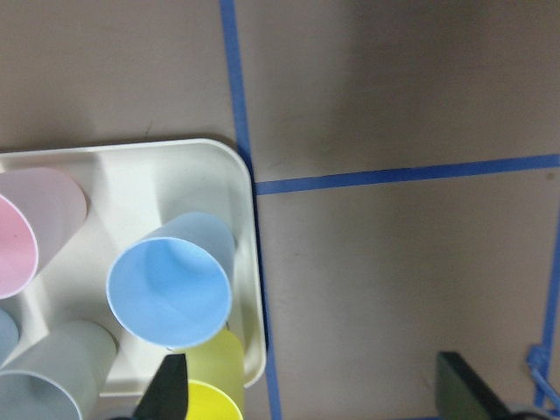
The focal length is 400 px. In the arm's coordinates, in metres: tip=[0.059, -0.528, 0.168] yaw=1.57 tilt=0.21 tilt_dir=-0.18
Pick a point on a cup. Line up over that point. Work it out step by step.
Cup: pixel (41, 201)
Going straight down, the gripper lands at: (305, 218)
Error right in the picture ≈ -0.171 m
Error up in the picture ≈ 0.031 m
Picture right, in the arm's axes = (cos(yaw), sin(yaw)) = (cos(1.57), sin(1.57)) = (0.001, 1.000)
Picture up, in the arm's axes = (-sin(yaw), cos(yaw)) = (-1.000, 0.001)
Move = error right · picture right + error up · picture up = -0.171 · (0.001, 1.000) + 0.031 · (-1.000, 0.001) = (-0.031, -0.171) m
New position = tip + move = (0.059, -0.528) + (-0.031, -0.171) = (0.028, -0.699) m
Distance to move = √((-0.031)² + (-0.171)²) = 0.174 m
Already lined up (within 0.02 m)? 0.174 ≥ 0.02, so no
